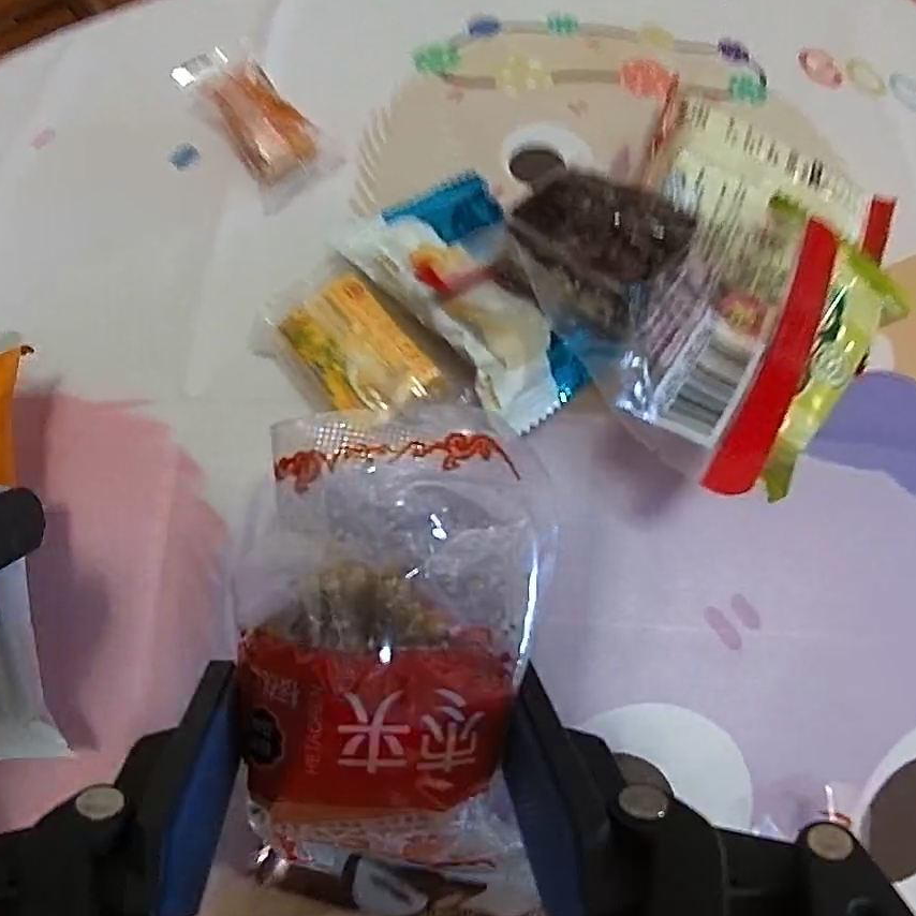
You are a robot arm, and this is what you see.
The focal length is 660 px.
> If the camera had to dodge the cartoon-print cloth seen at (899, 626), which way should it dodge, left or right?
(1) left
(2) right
(1) left
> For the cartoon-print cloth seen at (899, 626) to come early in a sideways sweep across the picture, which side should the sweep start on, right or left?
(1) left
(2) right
(2) right
